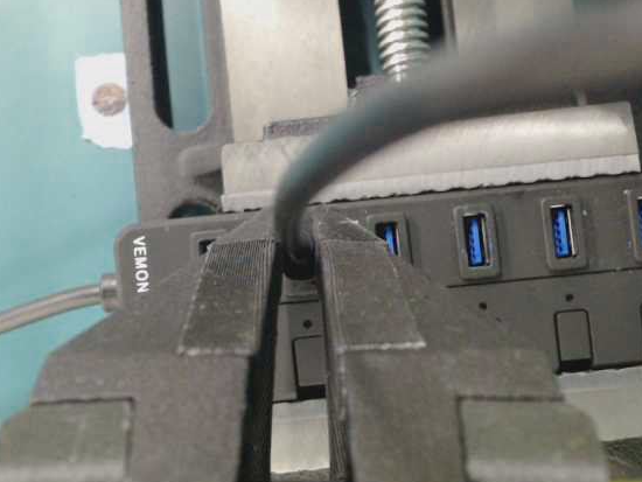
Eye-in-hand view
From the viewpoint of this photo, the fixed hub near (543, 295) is 18.0 centimeters away.
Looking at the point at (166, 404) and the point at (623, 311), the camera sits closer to the point at (166, 404).
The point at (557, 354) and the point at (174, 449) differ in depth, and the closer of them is the point at (174, 449).
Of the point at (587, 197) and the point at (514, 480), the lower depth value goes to the point at (514, 480).
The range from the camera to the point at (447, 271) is 17.9 centimeters.
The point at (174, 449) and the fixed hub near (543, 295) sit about 12.3 centimeters from each other.
